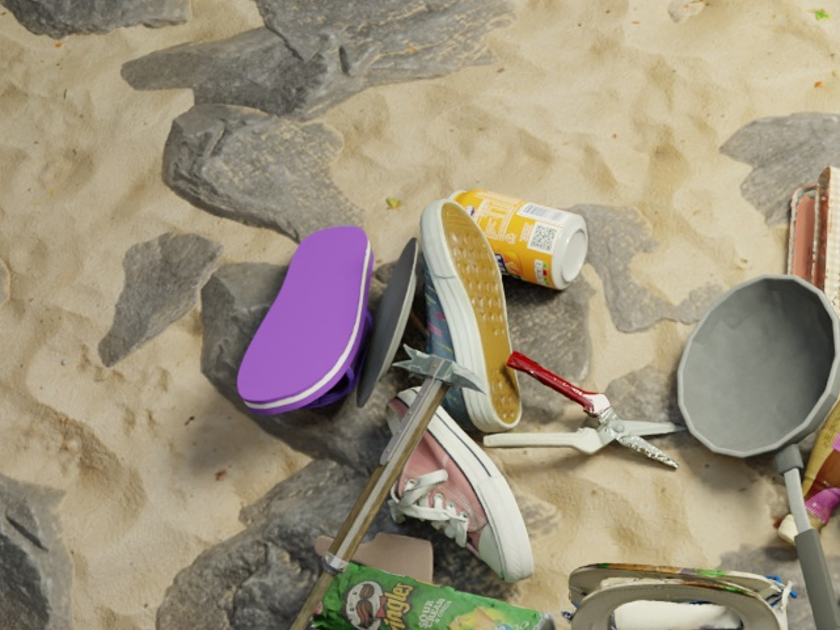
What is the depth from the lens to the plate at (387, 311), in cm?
119.7
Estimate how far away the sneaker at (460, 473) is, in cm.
114.2
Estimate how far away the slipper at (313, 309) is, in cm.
125.3
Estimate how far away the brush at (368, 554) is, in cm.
117.1
